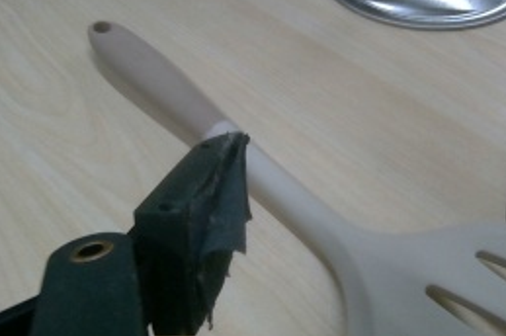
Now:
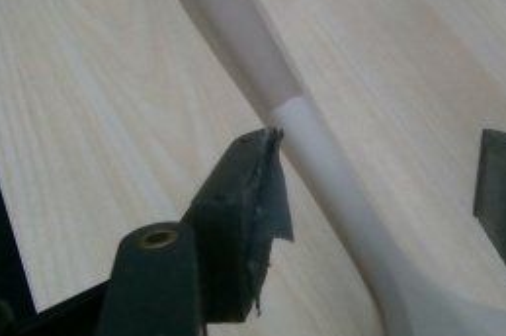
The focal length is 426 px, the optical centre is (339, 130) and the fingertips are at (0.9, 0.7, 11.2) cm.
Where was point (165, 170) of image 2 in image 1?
[116, 210]
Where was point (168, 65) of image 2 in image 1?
[108, 132]
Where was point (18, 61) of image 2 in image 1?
out of view
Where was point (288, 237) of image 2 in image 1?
[242, 249]
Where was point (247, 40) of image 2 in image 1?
[172, 94]
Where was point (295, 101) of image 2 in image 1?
[221, 125]
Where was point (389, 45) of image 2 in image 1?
[294, 77]
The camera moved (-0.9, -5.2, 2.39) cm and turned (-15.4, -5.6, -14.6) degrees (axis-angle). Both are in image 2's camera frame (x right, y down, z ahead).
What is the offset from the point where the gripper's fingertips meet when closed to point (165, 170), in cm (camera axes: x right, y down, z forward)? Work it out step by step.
Same point in image 1: (116, 210)
Lens distortion: small
Corrected for the turn = (116, 210) rotated by (15.4, 5.6, 14.6) degrees = (168, 44)
Parallax in y = 44 - 170 = -126 px
Pixels from centre = 44 - 130 = -86 px
Depth = (focal length * move down - pixels from centre * move ahead) / parallax = (426 * (-5.2) - (-86) * 2.39) / (-126) = (-2215.2 - (-205.54)) / (-126) = -2009.66 / (-126) = 15.9 cm
Right of the camera = (x - centre x) * depth / focal length = (165 - 339) * 15.9 / 426 = -6.5 cm
Down from the camera = (y - centre y) * depth / focal length = (170 - 130) * 15.9 / 426 = 1.5 cm
From the fingertips = (right, down, depth) - fingertips = (-6.5, 1.5, 15.9) - (0.9, 0.7, 11.2) = (-7.4, 0.8, 4.7) cm
Is that point where the fingertips would close? no
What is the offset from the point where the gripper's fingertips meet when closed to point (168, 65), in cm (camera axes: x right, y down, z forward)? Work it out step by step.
Same point in image 1: (108, 132)
Lens distortion: small
Corrected for the turn = (108, 132) rotated by (15.4, 5.6, 14.6) degrees = (170, -36)
Parallax in y = -36 - 65 = -101 px
Pixels from centre = -36 - 130 = -166 px
Depth = (focal length * move down - pixels from centre * move ahead) / parallax = (426 * (-5.2) - (-166) * 2.39) / (-101) = (-2215.2 - (-396.74)) / (-101) = -1818.46 / (-101) = 18.0 cm
Right of the camera = (x - centre x) * depth / focal length = (168 - 339) * 18.0 / 426 = -7.2 cm
Down from the camera = (y - centre y) * depth / focal length = (65 - 130) * 18.0 / 426 = -2.7 cm
From the fingertips = (right, down, depth) - fingertips = (-7.2, -2.7, 18.0) - (0.9, 0.7, 11.2) = (-8.1, -3.4, 6.8) cm
Is that point where the fingertips would close? no
